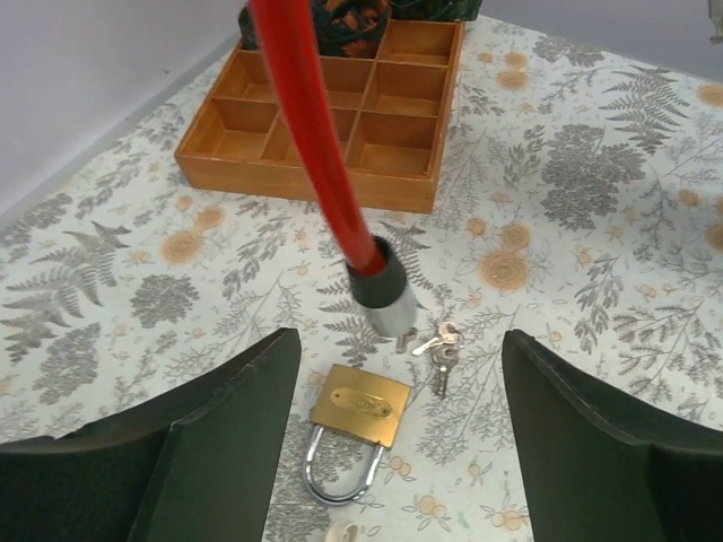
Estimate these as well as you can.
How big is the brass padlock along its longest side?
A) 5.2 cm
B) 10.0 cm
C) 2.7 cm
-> B
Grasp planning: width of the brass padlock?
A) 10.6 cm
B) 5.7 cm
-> B
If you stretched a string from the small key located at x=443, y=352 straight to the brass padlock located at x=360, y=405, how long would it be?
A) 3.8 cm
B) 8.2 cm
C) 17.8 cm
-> B
